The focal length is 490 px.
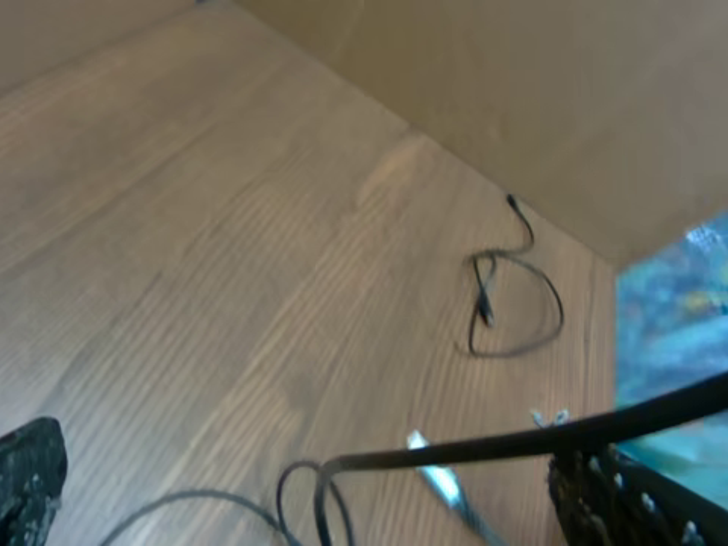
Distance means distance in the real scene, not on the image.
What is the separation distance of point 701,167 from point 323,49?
22.66 inches

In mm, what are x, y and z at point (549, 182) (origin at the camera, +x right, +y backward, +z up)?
(290, -807, 142)

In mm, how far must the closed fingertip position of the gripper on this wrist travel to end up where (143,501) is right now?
331

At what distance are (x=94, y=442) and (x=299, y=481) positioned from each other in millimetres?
169

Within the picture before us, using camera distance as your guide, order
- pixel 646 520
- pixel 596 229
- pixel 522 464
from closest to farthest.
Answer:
pixel 646 520, pixel 522 464, pixel 596 229

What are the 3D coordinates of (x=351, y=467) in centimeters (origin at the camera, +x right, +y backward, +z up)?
(-1.2, -43.9, -17.4)

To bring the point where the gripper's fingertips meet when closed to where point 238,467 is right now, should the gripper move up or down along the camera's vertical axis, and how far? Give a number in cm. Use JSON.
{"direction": "down", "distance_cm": 12.8}

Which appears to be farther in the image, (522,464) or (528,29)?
(528,29)

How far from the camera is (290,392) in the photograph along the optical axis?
0.458 metres

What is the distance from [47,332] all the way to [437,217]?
509 mm

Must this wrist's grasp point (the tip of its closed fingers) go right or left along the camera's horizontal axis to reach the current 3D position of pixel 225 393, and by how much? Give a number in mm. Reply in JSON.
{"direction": "left", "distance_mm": 114}

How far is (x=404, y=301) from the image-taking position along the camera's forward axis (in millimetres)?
594

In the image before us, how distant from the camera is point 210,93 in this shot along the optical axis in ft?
2.085

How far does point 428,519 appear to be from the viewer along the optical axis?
0.456 meters

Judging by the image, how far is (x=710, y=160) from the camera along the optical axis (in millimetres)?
710

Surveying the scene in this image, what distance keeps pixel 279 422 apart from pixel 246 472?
0.175 feet

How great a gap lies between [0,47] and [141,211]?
20.9 cm

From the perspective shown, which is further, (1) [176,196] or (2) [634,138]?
(2) [634,138]

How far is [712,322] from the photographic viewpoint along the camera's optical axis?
89.7 centimetres

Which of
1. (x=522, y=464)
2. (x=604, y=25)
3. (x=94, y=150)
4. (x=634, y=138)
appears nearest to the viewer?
(x=94, y=150)

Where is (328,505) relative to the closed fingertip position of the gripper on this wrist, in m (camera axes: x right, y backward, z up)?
(-0.021, -0.324, -0.165)

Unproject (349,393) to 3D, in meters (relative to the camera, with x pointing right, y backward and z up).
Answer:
(-0.015, -0.489, -0.119)

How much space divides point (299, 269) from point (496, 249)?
1.073 feet

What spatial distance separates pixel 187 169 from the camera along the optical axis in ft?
1.797

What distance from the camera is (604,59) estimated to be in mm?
678

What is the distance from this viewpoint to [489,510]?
49.2cm

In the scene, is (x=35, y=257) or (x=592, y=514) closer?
(x=592, y=514)
